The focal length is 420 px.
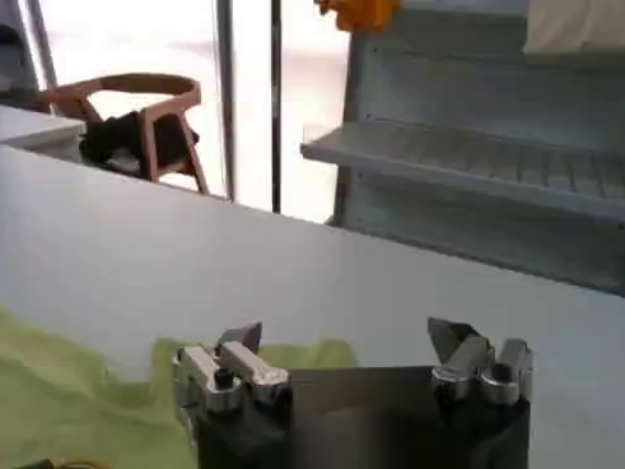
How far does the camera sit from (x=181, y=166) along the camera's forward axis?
5.876ft

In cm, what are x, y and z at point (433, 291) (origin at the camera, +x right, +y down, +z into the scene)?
(11.9, 5.6, 40.7)

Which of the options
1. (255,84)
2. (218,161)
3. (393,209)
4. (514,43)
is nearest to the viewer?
(514,43)

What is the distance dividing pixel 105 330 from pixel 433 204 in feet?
3.770

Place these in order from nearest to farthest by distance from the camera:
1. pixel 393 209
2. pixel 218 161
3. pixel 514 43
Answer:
pixel 514 43, pixel 393 209, pixel 218 161

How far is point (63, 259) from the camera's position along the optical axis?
0.444 metres

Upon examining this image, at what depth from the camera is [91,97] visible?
187.7 cm

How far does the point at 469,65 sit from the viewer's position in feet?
3.833

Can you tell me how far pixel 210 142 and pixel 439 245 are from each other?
1.199 metres

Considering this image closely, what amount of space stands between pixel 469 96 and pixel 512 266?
1.775 feet

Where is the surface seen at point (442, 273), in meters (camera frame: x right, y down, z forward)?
(0.137, 0.041, 0.437)

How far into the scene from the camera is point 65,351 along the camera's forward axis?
1.068 ft

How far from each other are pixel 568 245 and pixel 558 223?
74 mm

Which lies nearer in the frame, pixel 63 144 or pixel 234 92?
pixel 63 144

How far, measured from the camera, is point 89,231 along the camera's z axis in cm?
50.0

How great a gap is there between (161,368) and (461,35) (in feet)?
3.872

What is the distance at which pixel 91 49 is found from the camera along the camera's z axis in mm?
2183

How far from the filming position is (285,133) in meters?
1.782

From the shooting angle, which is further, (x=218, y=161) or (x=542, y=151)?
(x=218, y=161)

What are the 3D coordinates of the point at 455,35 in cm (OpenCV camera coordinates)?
(39.7, -55.3, 115.6)

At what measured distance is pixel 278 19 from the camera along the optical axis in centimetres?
90.1

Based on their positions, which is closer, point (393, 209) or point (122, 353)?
point (122, 353)

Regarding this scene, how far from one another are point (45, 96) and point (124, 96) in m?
0.342
